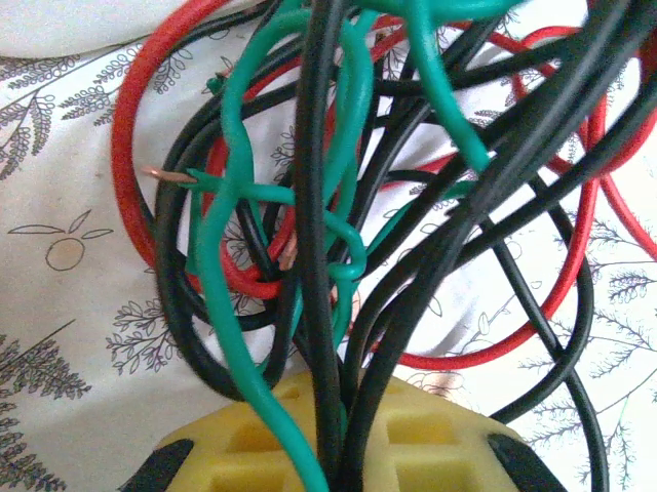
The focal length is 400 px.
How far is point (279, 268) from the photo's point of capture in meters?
0.09

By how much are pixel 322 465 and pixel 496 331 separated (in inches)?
2.81

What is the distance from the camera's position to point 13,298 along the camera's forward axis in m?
0.09

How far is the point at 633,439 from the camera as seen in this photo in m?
0.11

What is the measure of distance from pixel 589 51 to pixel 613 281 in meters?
0.10

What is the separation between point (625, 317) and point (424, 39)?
11.3 cm

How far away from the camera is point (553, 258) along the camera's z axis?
119 mm

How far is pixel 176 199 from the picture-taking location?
0.08 meters

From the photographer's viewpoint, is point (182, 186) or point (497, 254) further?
point (497, 254)

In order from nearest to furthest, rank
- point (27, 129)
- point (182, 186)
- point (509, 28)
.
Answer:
point (182, 186) < point (27, 129) < point (509, 28)

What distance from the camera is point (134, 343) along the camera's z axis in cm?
9.2

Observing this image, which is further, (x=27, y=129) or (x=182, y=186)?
(x=27, y=129)

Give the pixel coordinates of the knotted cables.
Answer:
(313, 205)

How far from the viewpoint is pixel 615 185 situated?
0.13 meters

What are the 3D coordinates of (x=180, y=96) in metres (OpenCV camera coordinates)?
(-0.042, -0.042, 0.111)

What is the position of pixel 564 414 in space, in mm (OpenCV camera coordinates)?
(63, 45, 107)

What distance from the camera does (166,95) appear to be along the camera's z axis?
110 mm

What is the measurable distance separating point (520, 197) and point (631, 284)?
0.04 meters
